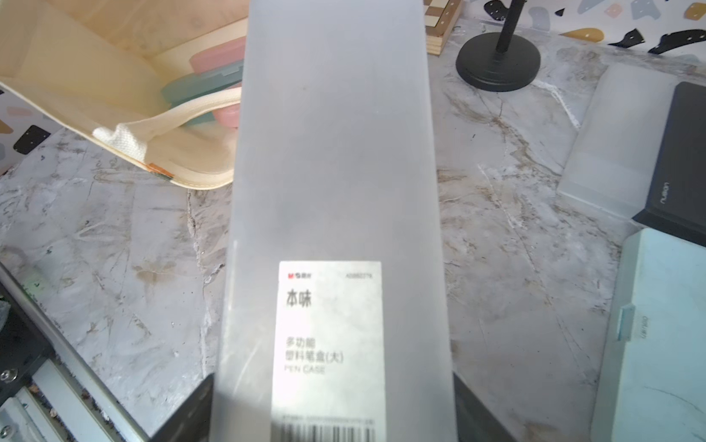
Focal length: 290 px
Query: Given the spot at pixel 441,427 and the spot at pixel 348,27, return the one farther from the camera.
A: the spot at pixel 348,27
B: the spot at pixel 441,427
Result: A
Query: Find how much deeper the spot at pixel 14,364 is than the spot at pixel 234,372 in this image.
A: 38.3 cm
B: 20.5 cm
Result: B
Query: Depth comparison between the pencil case located at 335,146 and the spot at pixel 572,155: which is farther?
A: the spot at pixel 572,155
B: the pencil case located at 335,146
Result: A
Query: Quick one: the spot at pixel 307,156 or the spot at pixel 215,379, which is farther out from the camera?
A: the spot at pixel 215,379
B: the spot at pixel 307,156
Result: B
Query: Measure how far the spot at pixel 215,379 and the spot at pixel 572,155 are from each other.
A: 87.9 cm
B: 176.1 cm
C: 43.9 cm
D: 21.9 cm
Result: C
Query: So how far is the spot at pixel 348,27 from the pencil case located at 335,146?
A: 2.6 cm
B: 4.9 cm
Result: B
